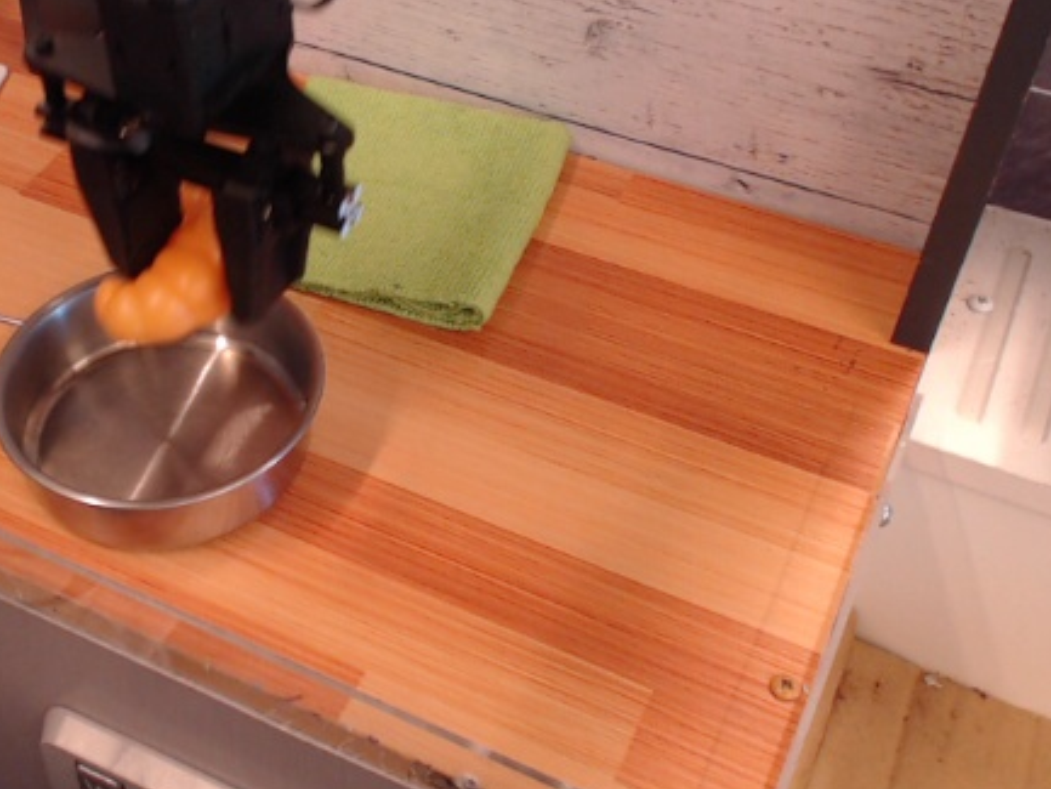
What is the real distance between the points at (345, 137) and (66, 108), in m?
0.09
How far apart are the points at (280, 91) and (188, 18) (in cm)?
3.5
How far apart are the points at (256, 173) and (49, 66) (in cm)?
6.8
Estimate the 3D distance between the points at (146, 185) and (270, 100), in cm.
6.1
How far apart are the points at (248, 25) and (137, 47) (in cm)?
3.0
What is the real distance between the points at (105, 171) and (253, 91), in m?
0.05
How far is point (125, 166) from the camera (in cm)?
41.0
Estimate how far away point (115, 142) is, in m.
0.40
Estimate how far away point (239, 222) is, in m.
0.38
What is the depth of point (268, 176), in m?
0.38
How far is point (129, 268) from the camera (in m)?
0.43
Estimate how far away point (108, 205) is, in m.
0.41
